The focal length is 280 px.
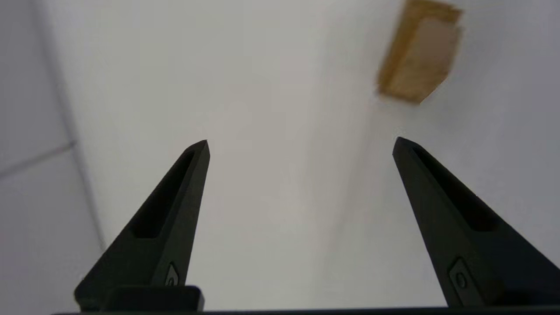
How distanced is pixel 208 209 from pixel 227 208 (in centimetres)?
3.0

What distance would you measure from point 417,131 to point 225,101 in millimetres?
181

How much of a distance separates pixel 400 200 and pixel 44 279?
19.10 inches

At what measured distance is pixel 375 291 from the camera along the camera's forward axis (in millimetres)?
335

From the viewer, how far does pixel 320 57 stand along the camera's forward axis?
0.237m

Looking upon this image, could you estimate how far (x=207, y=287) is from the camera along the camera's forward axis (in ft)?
1.451

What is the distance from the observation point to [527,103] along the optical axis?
206 millimetres

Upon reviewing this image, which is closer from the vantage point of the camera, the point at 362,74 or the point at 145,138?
the point at 362,74

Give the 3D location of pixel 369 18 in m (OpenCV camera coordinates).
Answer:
(0.065, -0.109, 0.213)

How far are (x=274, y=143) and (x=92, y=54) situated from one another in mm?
228

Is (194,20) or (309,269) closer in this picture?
(194,20)

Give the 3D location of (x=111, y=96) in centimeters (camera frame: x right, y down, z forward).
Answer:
(-20.3, -7.6, 32.9)

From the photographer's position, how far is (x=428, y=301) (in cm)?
31.6

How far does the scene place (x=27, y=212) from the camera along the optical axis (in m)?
0.350

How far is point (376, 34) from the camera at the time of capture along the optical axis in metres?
0.216

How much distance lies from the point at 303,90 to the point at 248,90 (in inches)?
2.16

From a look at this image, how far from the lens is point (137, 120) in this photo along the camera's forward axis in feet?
1.090

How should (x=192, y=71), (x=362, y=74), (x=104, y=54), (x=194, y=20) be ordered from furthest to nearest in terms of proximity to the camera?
(x=104, y=54), (x=192, y=71), (x=194, y=20), (x=362, y=74)

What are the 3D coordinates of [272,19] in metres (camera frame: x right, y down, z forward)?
(-0.010, -0.119, 0.235)

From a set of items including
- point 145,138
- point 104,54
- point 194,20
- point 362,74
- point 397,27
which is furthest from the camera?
point 145,138

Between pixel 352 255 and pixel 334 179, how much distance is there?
0.330ft

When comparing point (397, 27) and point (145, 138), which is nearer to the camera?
point (397, 27)

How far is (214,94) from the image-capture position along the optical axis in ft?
0.933
